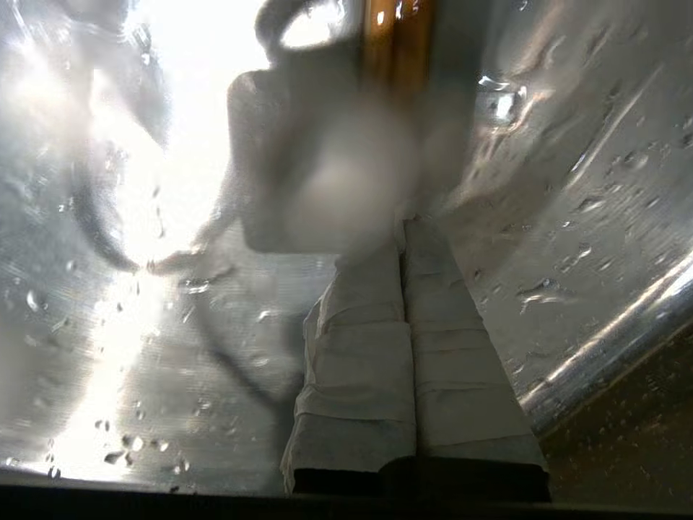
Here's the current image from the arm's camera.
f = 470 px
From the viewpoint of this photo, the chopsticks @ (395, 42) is 104mm away.
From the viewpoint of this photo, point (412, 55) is 106mm away.
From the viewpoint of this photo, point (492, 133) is 118mm away.
